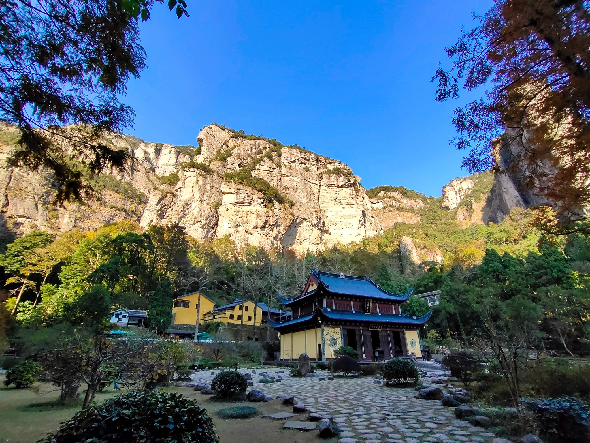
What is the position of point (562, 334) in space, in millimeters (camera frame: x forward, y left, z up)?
(19625, -18967, -8043)

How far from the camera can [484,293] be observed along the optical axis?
2588 centimetres

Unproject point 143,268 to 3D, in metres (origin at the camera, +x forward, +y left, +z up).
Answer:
(32.09, 17.55, -5.46)

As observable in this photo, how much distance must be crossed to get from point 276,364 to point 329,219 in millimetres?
45680

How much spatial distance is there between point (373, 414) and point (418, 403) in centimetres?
173

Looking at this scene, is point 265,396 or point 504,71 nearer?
point 504,71

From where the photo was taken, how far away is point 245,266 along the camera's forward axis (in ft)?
118

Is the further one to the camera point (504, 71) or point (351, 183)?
point (351, 183)

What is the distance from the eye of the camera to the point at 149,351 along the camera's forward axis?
1011 centimetres

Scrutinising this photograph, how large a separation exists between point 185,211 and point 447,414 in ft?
171

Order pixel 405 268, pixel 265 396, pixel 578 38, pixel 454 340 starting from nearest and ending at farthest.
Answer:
pixel 578 38 < pixel 265 396 < pixel 454 340 < pixel 405 268

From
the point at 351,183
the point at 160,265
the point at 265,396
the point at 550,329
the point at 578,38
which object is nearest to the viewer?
the point at 578,38

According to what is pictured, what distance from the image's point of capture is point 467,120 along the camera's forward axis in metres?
6.23

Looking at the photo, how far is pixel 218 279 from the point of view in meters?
40.3

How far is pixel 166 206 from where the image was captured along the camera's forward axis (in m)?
53.5

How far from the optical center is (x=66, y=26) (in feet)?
13.0

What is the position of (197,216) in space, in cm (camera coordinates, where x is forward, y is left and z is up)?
(5169, 1814, 89)

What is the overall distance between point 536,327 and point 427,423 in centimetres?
2217

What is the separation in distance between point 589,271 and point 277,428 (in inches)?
980

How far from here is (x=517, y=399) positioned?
4.89m

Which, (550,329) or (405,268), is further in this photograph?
(405,268)

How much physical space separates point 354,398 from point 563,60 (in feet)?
27.4

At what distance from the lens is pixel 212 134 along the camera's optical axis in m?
68.3
